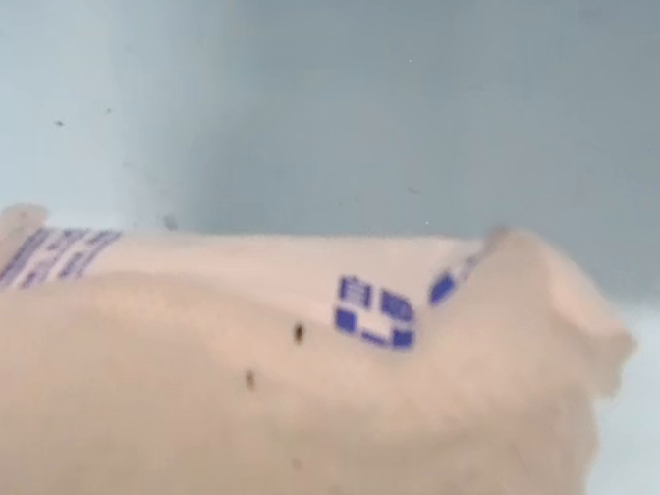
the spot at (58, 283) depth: 7 centimeters
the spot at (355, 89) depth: 12 centimeters
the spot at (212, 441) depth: 6 centimeters
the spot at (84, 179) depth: 13 centimeters
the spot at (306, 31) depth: 12 centimeters
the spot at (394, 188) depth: 13 centimeters
